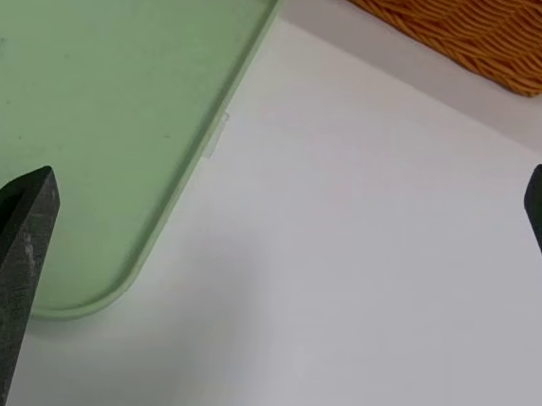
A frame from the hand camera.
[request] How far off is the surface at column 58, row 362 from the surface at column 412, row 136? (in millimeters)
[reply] 223 mm.
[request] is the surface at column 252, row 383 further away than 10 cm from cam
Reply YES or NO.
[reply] YES.
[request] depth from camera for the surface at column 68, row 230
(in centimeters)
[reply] 25.1 cm.
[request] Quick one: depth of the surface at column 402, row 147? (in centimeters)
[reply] 34.2 cm.
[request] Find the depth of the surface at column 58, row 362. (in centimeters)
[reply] 22.5 cm.
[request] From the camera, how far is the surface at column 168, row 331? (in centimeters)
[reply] 24.6 cm.
